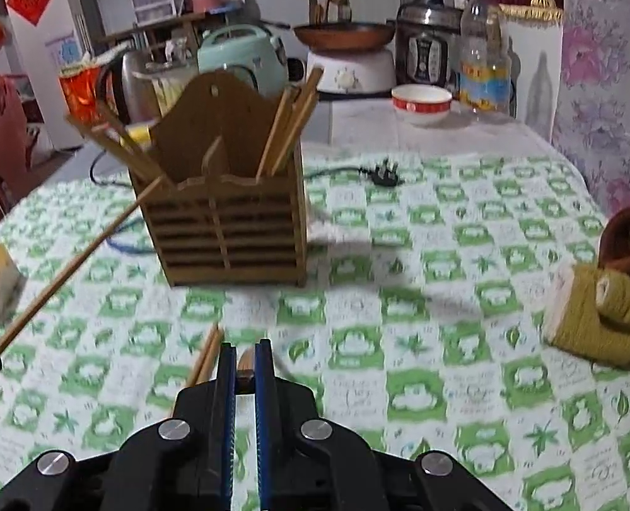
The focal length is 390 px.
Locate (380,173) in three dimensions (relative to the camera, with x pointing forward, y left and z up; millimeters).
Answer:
(506, -89, 108)

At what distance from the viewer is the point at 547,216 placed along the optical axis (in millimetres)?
431

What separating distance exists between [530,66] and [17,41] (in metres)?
2.80

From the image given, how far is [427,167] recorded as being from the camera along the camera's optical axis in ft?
1.78

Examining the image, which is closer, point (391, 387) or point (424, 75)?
point (391, 387)

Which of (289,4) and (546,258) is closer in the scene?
(546,258)

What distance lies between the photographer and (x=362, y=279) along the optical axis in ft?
1.22

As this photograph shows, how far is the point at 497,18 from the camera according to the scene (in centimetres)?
59.5

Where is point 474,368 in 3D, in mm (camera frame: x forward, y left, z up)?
(281, -129, -87)

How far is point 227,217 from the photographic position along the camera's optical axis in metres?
0.33

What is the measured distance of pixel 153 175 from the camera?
0.30 metres

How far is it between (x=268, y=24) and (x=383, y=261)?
768mm

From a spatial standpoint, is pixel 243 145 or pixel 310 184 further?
pixel 310 184

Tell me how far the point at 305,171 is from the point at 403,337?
0.32 m

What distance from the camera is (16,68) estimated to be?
6.712 ft

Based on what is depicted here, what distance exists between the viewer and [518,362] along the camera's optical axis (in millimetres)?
279

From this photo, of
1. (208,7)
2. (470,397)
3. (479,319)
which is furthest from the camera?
(208,7)

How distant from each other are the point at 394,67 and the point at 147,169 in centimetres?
76.7

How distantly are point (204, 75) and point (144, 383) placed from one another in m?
0.27

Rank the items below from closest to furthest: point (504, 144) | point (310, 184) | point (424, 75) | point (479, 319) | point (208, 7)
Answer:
point (479, 319), point (310, 184), point (504, 144), point (424, 75), point (208, 7)

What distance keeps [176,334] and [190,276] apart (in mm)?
66

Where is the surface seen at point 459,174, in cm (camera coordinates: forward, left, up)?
(51.7, -20.7, 11.2)

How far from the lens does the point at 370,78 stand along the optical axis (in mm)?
819
